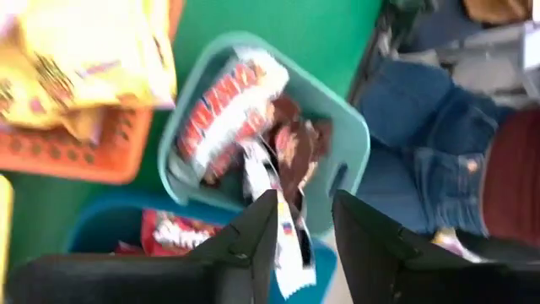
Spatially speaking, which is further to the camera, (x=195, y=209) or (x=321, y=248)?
(x=321, y=248)

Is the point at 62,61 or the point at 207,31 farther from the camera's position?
the point at 207,31

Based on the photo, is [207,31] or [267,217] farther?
[207,31]

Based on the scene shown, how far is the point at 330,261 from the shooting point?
0.218 metres

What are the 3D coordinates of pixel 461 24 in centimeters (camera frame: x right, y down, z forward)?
(61.1, -42.0, 87.5)

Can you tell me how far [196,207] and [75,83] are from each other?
8.7cm

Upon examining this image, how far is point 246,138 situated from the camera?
18.1 cm

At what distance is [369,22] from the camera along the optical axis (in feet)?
0.951

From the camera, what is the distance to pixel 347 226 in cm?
8.3

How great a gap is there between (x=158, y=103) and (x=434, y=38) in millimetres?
936

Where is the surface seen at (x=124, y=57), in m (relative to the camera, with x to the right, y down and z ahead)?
(-0.064, -0.042, 0.118)

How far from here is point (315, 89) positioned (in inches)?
7.57

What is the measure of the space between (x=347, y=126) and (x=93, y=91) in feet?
0.584

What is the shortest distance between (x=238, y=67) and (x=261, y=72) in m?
0.014

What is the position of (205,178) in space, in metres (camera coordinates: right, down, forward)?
(-0.048, 0.017, 0.196)

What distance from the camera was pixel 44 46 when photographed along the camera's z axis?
121 mm

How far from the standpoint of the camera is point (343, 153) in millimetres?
241

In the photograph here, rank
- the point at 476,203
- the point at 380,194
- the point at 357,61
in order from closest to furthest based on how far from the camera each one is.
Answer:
the point at 357,61, the point at 476,203, the point at 380,194

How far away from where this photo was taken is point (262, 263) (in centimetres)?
7.2

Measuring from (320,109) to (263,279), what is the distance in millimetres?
168

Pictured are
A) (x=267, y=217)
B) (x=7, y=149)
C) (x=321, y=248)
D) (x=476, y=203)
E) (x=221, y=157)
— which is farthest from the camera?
(x=476, y=203)

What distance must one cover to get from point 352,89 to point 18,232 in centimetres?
29.6

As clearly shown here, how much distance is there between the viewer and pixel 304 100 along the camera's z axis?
0.707 feet
